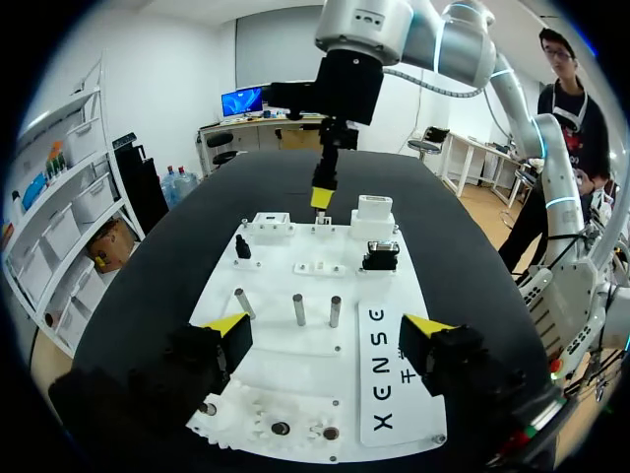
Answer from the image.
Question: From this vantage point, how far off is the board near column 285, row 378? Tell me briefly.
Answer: From the lens, the board near column 285, row 378 is about 5.6 in away.

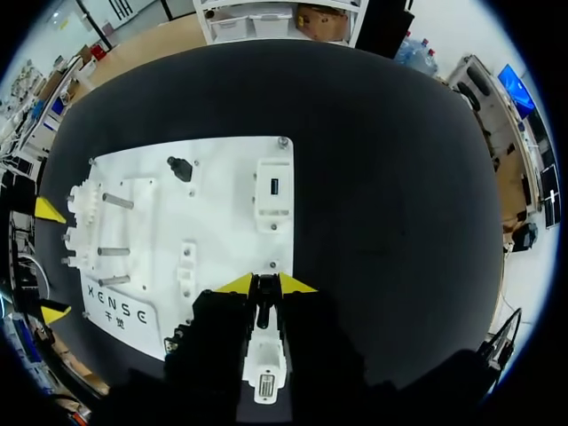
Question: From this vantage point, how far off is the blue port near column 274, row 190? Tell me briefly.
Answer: From the lens, the blue port near column 274, row 190 is about 5.4 in away.

